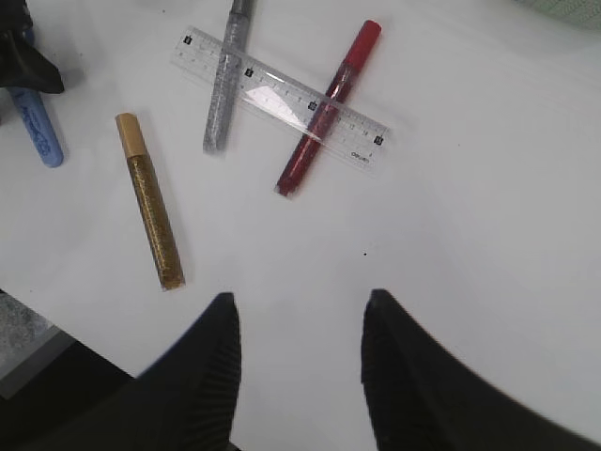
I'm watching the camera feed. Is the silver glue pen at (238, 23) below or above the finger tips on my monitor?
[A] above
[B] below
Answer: A
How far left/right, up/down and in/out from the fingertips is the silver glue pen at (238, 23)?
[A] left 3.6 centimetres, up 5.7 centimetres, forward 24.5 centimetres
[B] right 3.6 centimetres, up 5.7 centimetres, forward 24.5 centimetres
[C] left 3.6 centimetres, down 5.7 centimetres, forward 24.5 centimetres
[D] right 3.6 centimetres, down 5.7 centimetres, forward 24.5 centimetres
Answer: A
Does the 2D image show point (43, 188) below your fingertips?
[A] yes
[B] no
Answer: B
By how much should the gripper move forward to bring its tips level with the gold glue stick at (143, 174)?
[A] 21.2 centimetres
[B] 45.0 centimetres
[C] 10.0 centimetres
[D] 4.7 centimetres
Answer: A
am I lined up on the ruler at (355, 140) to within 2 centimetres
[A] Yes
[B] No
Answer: B
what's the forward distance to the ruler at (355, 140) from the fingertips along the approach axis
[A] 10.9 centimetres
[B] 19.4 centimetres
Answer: B
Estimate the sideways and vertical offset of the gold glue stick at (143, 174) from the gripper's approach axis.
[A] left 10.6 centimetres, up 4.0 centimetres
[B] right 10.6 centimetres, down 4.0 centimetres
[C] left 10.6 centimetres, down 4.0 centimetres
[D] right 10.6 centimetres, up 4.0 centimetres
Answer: C
